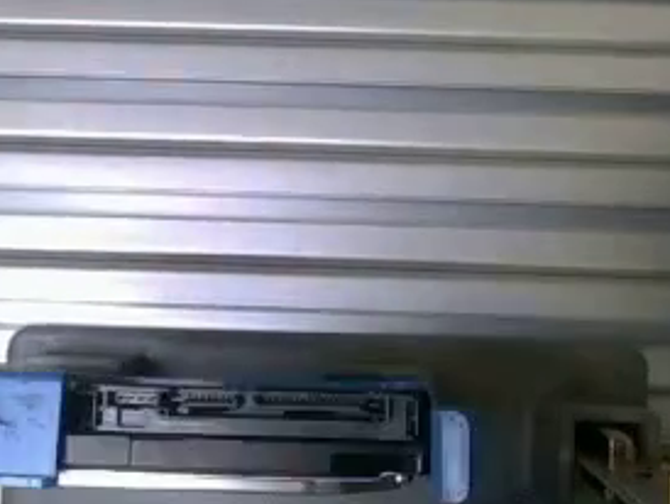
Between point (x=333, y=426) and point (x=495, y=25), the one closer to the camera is point (x=333, y=426).
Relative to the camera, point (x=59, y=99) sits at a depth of 34 centimetres.
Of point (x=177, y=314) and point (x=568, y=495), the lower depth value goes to point (x=568, y=495).
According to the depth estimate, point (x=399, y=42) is 35 centimetres from the camera.
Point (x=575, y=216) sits 34 centimetres from the camera.
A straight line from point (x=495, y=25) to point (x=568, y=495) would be 16 centimetres long.
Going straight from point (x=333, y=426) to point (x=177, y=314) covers 17 centimetres.
